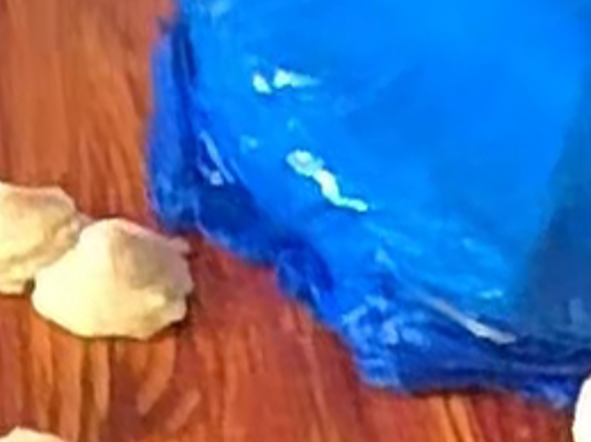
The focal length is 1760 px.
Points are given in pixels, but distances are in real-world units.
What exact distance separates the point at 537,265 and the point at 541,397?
7.4 centimetres

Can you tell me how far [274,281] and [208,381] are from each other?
0.098 meters

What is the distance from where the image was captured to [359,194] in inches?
35.62

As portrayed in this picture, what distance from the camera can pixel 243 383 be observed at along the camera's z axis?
891 millimetres

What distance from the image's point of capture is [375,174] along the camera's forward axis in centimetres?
90.3

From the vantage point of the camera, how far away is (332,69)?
97.3cm

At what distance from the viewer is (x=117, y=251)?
928 mm

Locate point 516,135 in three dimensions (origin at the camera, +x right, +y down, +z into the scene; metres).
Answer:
(0.113, -0.044, 0.910)

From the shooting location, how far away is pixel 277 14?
103.2 centimetres

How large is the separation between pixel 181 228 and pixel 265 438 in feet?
0.574

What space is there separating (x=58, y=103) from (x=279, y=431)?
0.337 meters

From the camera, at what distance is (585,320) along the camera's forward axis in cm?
85.5

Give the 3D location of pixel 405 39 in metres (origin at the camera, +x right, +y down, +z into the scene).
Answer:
(0.061, -0.101, 0.982)

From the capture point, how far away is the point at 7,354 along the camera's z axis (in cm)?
92.4

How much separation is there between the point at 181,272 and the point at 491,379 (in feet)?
0.564

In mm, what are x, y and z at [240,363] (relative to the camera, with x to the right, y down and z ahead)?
(-28, 73, 904)

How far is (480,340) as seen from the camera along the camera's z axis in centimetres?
86.2

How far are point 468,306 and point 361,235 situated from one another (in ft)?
0.233
